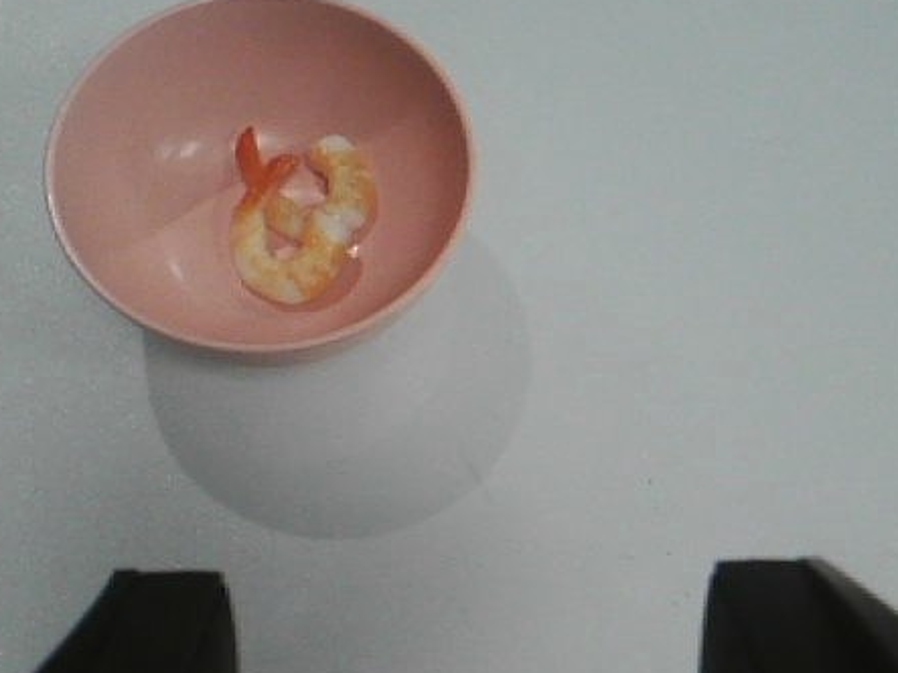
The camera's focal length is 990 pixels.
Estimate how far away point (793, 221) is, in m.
0.394
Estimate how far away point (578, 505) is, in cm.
34.5
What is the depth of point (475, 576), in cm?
33.3
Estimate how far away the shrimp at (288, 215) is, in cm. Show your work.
Physical size ≈ 4.8 cm
Edge pixels: (236, 214), (369, 219)
Size in pixels = √((369 − 236)² + (219 − 214)²) = 133 px
Depth = focal length × physical size ÷ size in pixels = 990 × 4.8 ÷ 133 = 35.7 cm
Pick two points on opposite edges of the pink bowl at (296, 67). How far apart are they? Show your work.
Physical size ≈ 13.2 cm
Edge pixels: (56, 120), (461, 221)
Size in pixels = √((461 − 56)² + (221 − 120)²) = 417 px
